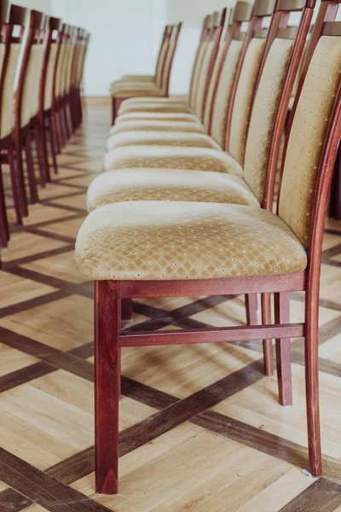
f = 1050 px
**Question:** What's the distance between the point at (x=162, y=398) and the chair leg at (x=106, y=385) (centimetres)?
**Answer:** Approx. 43.4 centimetres.

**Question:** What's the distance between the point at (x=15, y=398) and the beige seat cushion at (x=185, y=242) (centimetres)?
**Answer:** Approx. 67.9 centimetres.

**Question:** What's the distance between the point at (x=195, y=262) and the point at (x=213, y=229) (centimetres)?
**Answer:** Approx. 11.3 centimetres.

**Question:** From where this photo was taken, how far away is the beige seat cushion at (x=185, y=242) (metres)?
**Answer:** Approx. 2.019 metres.

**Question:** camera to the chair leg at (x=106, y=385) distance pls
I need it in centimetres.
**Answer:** Approx. 203.5 centimetres.

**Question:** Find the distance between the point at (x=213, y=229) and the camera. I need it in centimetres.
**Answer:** Approx. 208.1 centimetres.

